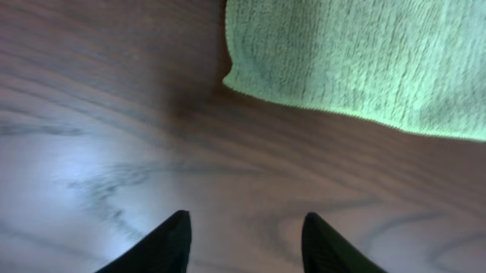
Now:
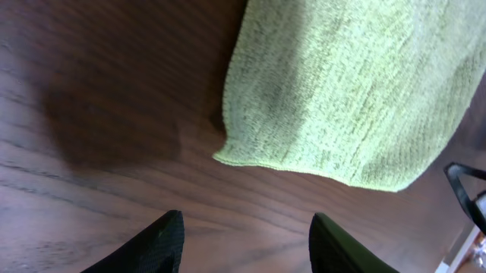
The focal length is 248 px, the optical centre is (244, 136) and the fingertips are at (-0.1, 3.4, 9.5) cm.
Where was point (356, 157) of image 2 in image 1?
[400, 95]
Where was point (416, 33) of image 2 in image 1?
out of view
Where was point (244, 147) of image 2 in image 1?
[252, 75]
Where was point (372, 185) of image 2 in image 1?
[439, 130]
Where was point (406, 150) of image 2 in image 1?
[482, 88]
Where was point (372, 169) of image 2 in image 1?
[434, 112]
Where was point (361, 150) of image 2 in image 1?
[405, 87]
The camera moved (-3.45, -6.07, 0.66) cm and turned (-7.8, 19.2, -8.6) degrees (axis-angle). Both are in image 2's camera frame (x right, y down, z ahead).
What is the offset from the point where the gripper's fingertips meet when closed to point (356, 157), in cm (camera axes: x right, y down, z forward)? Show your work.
Same point in image 1: (400, 95)
Lens distortion: small
With the camera's turn undone = (400, 95) rotated by (7.8, -19.2, 8.6) degrees = (310, 83)
Shift in y = 83 − 157 = -74 px
Pixels from centre = 83 − 136 = -53 px
Depth = (focal length × move down − pixels from centre × move ahead) ÷ shift = (248 × (-6.07) − (-53) × 0.66) ÷ (-74) = (-1505.36 − (-34.98)) ÷ (-74) = -1470.38 ÷ (-74) = 19.9 cm
Right of the camera = (x − centre x) × depth ÷ focal length = (356 − 244) × 19.9 ÷ 248 = 9.0 cm
Down from the camera = (y − centre y) × depth ÷ focal length = (157 − 136) × 19.9 ÷ 248 = 1.7 cm
Offset = (right, down, depth) − fingertips = (9.0, 1.7, 19.9) − (-0.1, 3.4, 9.5) = (9.1, -1.7, 10.4) cm
Between the fingers? no
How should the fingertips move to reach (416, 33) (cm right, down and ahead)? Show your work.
Same point in image 1: out of view, so can't triangulate
Depth ≈ 17.8 cm
Right of the camera ≈ 12.5 cm
Down from the camera ≈ -7.5 cm
Offset = (right, down, depth) − fingertips = (12.5, -7.5, 17.8) − (-0.1, 3.4, 9.5) = (12.6, -10.9, 8.3) cm
Between the fingers? no
